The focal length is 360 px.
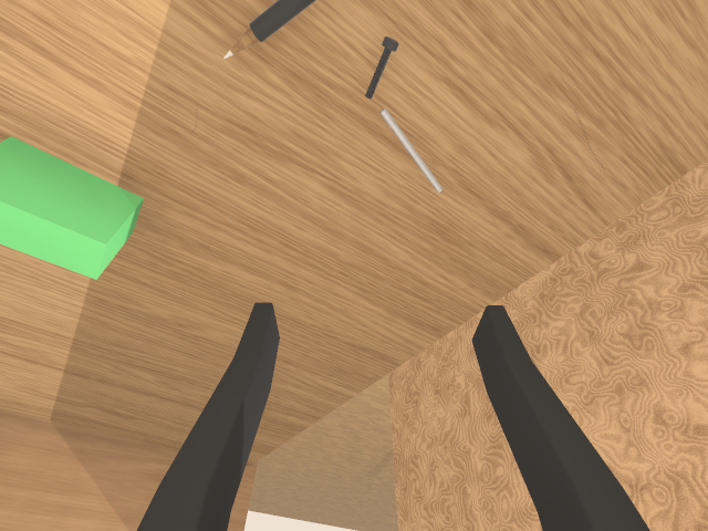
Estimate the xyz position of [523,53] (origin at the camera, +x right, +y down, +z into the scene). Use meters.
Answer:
(0.083, -0.104, 0.175)

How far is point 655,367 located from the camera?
458 mm

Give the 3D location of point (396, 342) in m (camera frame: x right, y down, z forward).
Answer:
(0.040, 0.073, 0.339)

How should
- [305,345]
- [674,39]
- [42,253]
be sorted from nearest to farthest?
[674,39] → [42,253] → [305,345]

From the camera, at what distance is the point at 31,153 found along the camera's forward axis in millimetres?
208

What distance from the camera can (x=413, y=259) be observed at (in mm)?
268

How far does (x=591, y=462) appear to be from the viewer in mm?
78

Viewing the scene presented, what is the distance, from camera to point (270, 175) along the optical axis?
222mm

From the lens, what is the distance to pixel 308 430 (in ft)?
8.272

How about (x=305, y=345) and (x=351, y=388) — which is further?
(x=351, y=388)

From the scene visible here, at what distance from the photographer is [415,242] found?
257 mm

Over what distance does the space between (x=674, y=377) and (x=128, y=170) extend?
1.986ft

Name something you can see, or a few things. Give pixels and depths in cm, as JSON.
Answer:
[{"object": "block", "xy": [62, 210], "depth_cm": 19.8}, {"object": "bolt", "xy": [382, 63], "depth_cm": 17.4}]

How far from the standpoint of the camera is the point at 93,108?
196 mm

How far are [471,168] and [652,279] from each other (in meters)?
0.461

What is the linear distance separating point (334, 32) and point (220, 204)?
0.410 ft

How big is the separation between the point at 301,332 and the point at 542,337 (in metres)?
0.464

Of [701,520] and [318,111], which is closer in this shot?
[318,111]
